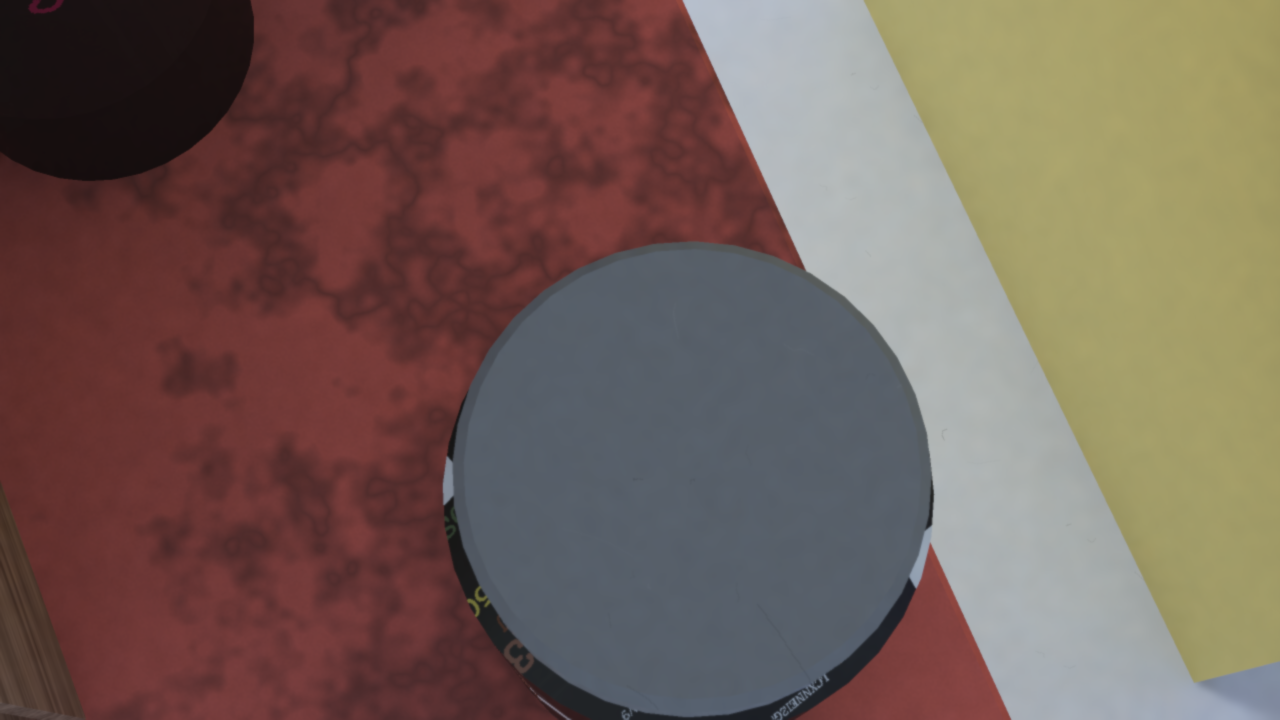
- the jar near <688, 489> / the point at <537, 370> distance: 0.031 m
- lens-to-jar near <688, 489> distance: 0.287 m
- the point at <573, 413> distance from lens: 0.290 m
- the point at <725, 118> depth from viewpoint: 0.445 m
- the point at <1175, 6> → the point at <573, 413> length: 0.695 m
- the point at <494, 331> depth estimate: 0.431 m
